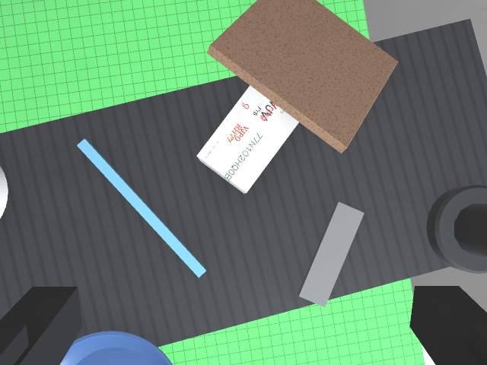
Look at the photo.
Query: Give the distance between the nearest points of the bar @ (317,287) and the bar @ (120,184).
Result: approximately 9.7 cm
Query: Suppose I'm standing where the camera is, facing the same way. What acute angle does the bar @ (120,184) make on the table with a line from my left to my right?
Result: approximately 47°
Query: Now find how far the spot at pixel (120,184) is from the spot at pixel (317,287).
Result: approximately 22.5 cm
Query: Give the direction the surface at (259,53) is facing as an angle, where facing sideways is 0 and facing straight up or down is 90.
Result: approximately 63°
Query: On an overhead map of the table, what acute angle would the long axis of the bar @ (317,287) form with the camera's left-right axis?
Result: approximately 66°
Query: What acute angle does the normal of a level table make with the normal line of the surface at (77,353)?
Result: approximately 30°
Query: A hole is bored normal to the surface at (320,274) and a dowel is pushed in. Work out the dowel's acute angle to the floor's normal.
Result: approximately 0°
